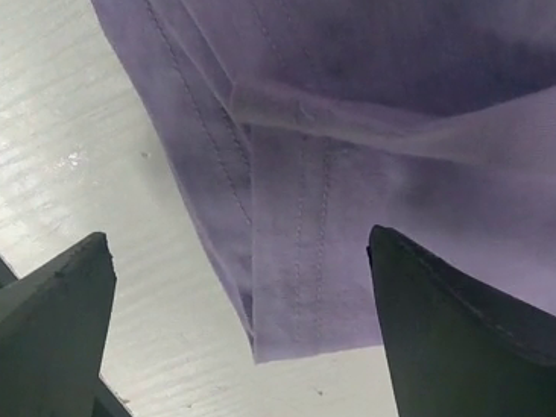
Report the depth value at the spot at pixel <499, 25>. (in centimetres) 14
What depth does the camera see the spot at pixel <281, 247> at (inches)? 7
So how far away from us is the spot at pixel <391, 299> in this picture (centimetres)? 13
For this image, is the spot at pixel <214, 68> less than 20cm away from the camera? Yes
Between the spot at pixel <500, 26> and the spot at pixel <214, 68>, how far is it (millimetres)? 69
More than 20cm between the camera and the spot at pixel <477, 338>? No
